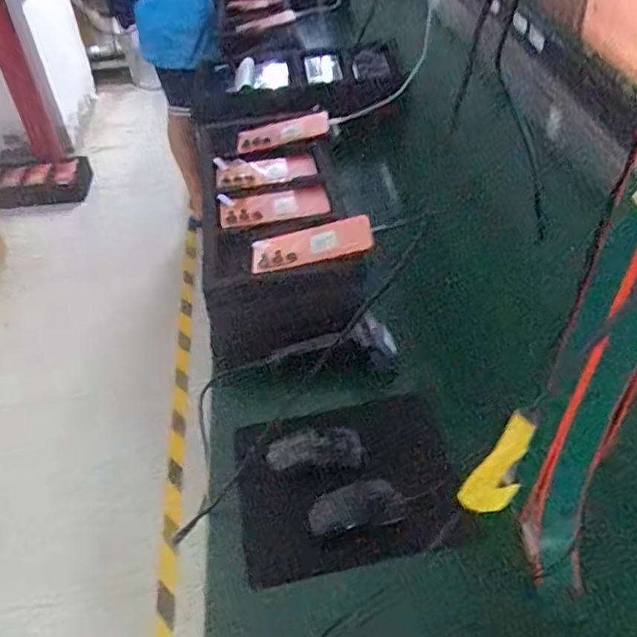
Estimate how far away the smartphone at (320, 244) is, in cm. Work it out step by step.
Edge pixels: (251, 261), (372, 231)
Actual size across the view ≈ 17.5 cm
Size in pixels = √((372 − 251)² + (261 − 231)²) = 125 px
Focal length ≈ 590 px
Distance from the camera = focal length × actual size ÷ size in pixels = 590 × 17.5 ÷ 125 = 82.6 cm
